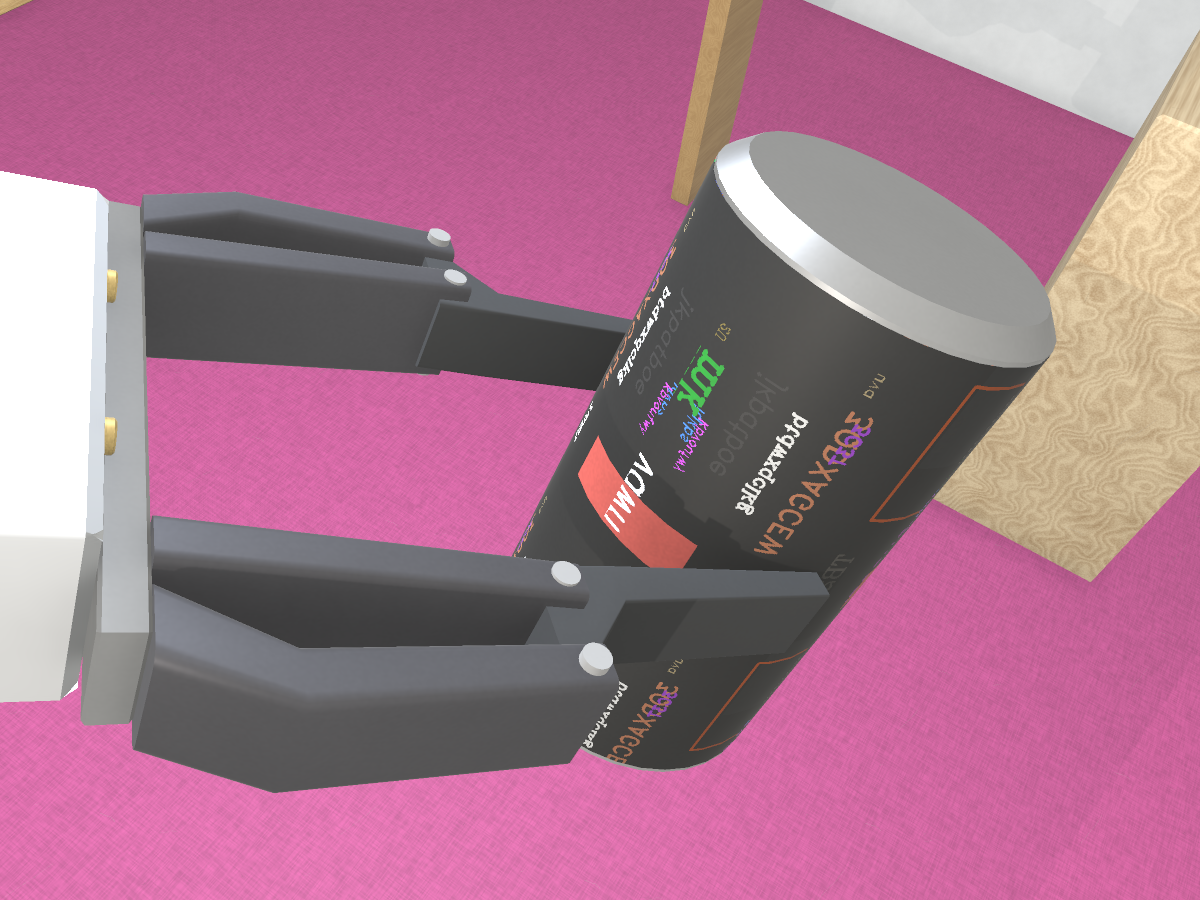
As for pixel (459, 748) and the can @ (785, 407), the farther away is the can @ (785, 407).
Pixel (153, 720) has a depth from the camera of 123 millimeters.
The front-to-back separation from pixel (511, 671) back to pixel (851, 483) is 34 millimeters.
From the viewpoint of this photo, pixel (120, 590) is 122 millimeters away.
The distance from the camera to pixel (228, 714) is 121 millimeters.
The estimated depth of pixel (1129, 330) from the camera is 1214 millimeters.
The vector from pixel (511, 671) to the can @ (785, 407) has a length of 61 millimeters.
